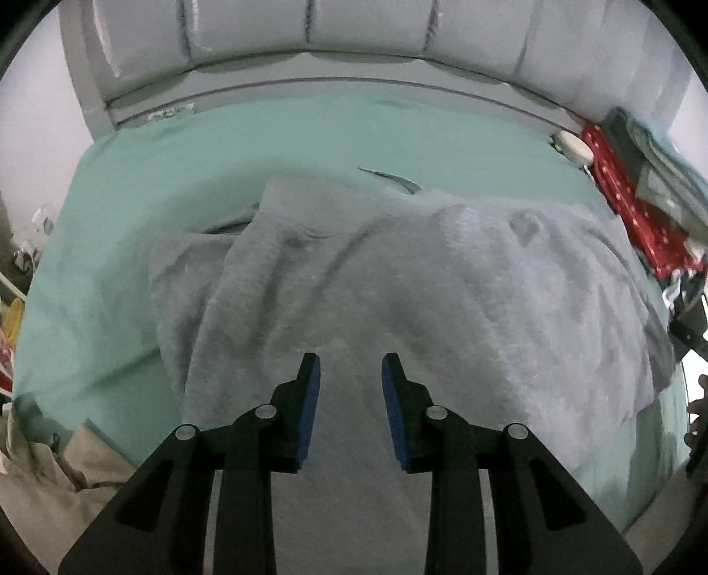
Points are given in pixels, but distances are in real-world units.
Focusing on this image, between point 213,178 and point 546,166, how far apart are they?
503 mm

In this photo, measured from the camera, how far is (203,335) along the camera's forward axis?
0.15 meters

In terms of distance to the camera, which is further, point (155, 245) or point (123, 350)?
point (155, 245)

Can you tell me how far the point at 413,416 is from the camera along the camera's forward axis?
0.267 ft

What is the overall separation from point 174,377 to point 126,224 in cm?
18.8

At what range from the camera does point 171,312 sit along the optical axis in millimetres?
173

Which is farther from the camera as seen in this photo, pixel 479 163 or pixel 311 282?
pixel 479 163

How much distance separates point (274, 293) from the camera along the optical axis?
169 mm

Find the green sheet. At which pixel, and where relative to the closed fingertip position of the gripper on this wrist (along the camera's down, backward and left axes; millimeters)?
[132, 185], offset (-167, -112, 274)

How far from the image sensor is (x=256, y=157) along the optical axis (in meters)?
0.28

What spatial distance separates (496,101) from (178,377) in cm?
59.6

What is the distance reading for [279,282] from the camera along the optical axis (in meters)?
0.17

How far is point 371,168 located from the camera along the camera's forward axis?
0.926 ft

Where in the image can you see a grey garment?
(398,282)

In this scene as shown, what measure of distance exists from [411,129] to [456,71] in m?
0.15

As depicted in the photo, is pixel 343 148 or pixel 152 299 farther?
pixel 343 148

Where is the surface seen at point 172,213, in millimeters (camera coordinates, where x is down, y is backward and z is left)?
(-79, -228, 181)

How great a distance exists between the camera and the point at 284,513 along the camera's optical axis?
0.12m

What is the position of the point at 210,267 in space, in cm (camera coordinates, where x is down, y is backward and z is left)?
(-1.9, -20.3, 11.4)
